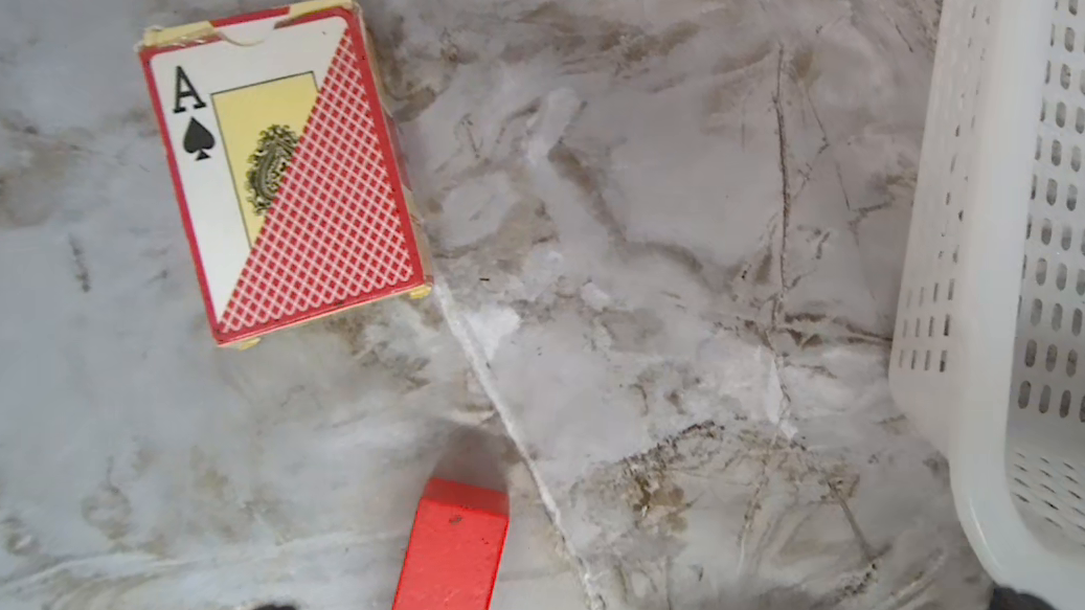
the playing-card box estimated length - 9 centimetres
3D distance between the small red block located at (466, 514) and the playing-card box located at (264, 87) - 14 centimetres
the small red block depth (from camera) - 21 centimetres
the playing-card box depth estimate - 22 centimetres
